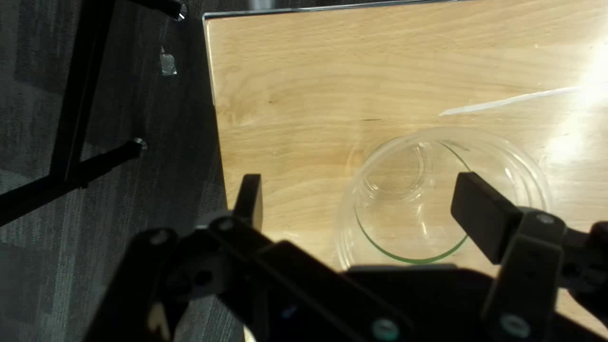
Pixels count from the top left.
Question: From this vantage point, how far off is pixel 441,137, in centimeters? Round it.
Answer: Roughly 24 centimeters from the viewpoint.

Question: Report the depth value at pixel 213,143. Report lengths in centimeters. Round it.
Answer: I'd estimate 110 centimeters.

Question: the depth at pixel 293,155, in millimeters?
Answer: The depth is 251 millimeters.

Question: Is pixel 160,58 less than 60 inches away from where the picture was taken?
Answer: Yes.

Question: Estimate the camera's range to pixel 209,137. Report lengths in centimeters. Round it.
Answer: It's 110 centimeters away.

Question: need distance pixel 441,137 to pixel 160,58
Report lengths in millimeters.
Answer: That's roughly 1013 millimeters.

